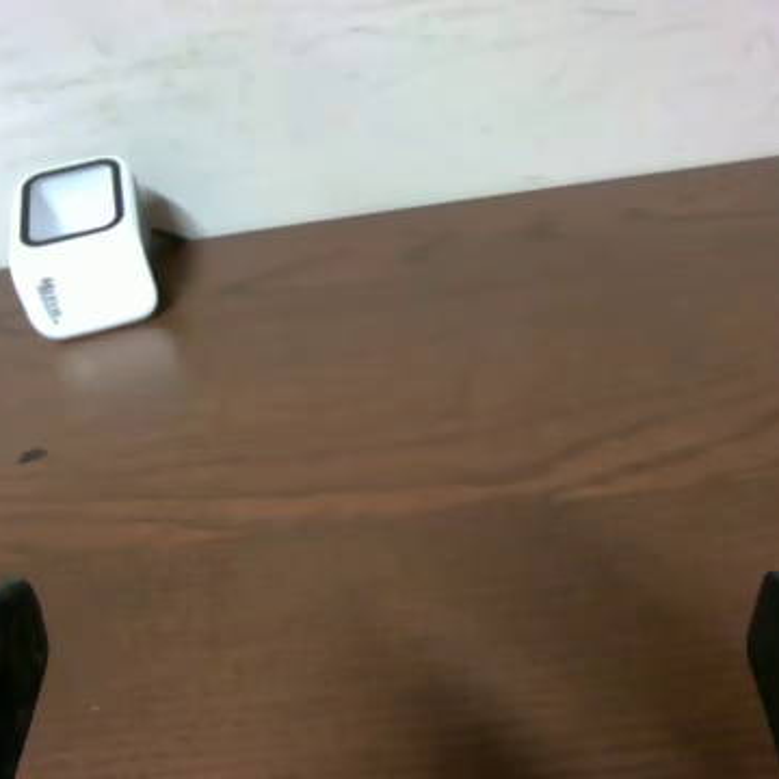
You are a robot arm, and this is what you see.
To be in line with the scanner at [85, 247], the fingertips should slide 20.1 cm left.
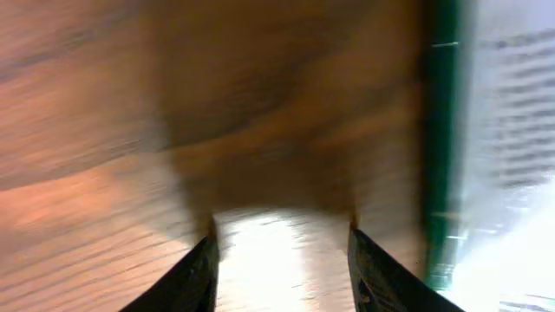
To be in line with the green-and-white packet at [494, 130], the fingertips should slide 6.5 cm right.
